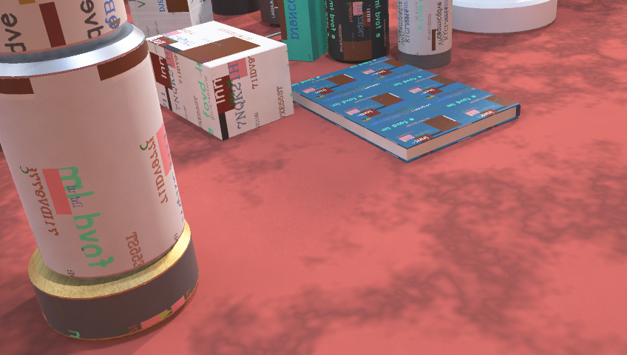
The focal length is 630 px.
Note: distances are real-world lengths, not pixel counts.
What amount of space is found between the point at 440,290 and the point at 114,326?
0.548 ft

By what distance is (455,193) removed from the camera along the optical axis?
41.6 cm

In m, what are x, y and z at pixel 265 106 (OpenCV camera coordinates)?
(-0.040, -0.060, 0.533)

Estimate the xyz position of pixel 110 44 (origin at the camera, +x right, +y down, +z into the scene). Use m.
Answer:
(-0.086, -0.057, 0.268)

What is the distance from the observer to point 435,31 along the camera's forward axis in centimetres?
60.9

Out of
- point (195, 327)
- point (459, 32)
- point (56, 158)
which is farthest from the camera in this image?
point (459, 32)

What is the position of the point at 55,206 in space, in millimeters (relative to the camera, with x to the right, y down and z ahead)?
(-116, 13, 282)

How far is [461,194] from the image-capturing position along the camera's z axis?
414mm

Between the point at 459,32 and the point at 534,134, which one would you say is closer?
the point at 534,134

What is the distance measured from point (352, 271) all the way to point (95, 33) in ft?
0.601

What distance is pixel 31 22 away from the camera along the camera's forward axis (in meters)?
0.246

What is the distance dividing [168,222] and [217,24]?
0.329 m

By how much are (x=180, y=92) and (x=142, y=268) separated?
10.72 inches

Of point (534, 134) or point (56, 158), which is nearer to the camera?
point (56, 158)

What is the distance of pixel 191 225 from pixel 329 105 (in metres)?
0.181

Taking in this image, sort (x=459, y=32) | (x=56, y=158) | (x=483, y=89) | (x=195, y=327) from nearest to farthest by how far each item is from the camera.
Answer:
(x=56, y=158) < (x=195, y=327) < (x=483, y=89) < (x=459, y=32)

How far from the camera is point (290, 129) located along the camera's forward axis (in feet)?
1.734

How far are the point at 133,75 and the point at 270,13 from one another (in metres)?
0.548

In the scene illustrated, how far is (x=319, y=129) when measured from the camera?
0.522m

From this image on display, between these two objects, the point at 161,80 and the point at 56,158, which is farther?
the point at 161,80

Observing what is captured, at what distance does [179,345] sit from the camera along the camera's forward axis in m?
0.312

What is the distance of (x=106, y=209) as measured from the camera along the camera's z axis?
28.6 centimetres

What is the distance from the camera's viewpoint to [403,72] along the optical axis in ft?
1.930
